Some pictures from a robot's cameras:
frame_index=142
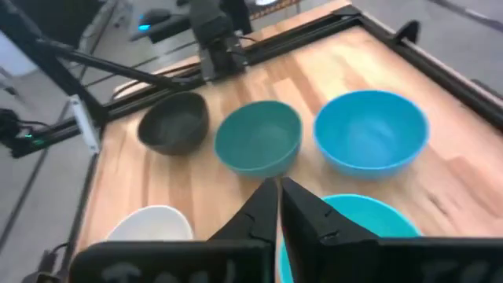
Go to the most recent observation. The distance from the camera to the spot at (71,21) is 3072 mm.
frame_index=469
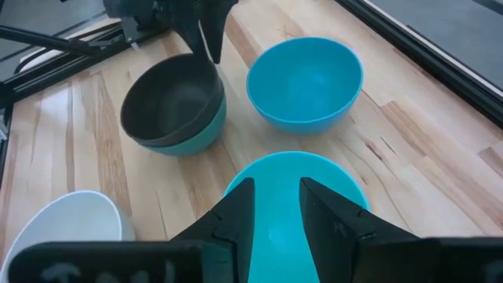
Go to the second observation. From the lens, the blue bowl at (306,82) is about 400 mm away.
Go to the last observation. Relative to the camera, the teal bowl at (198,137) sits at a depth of 331 mm.
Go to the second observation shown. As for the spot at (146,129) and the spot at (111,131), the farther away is the spot at (111,131).
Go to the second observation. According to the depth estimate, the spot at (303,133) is 325 mm from the camera.
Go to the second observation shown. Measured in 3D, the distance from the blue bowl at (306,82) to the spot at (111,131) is 355 mm.
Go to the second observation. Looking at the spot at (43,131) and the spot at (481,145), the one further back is the spot at (43,131).
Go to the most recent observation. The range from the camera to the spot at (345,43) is 450 mm.
